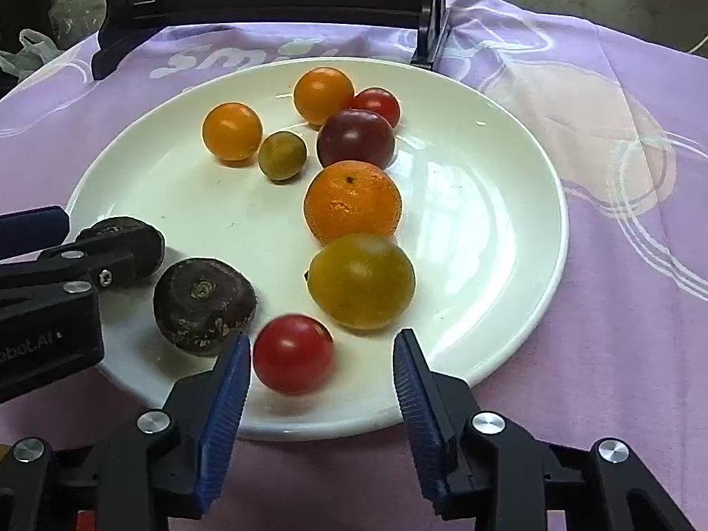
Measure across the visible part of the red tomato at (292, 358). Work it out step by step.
Real size ~ 2.9 cm
Endpoints: (292, 314), (292, 395)
Size in pixels = 395 - 314 = 81 px
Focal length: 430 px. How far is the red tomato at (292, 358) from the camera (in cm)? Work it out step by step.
Distance = focal length * real size / size in pixels = 430 * 2.9 / 81 = 15.4 cm
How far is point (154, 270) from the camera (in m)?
0.191
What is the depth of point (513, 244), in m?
0.190
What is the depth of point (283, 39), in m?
0.386
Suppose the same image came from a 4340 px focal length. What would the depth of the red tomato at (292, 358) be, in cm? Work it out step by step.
Distance = focal length * real size / size in pixels = 4340 * 2.9 / 81 = 155.4 cm
